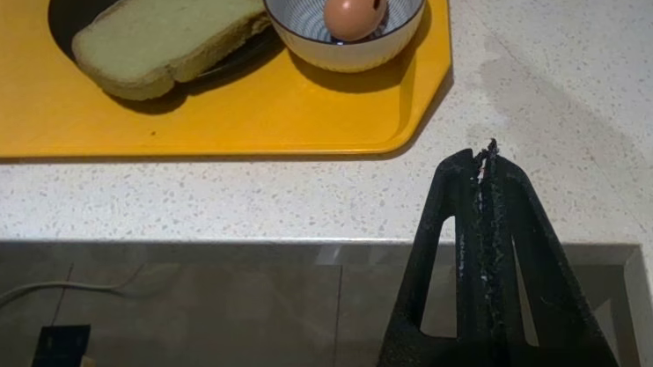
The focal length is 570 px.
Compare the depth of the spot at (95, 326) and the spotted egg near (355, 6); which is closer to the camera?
The closer one is the spotted egg near (355, 6).
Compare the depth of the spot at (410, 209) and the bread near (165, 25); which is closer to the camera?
The closer one is the spot at (410, 209).
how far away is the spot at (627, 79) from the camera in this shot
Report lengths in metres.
About 0.401m.
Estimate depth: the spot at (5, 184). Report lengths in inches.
Somewhere near 17.0in.
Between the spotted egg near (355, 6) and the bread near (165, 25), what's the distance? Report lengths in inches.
It's about 5.7in.
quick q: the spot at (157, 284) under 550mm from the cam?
No
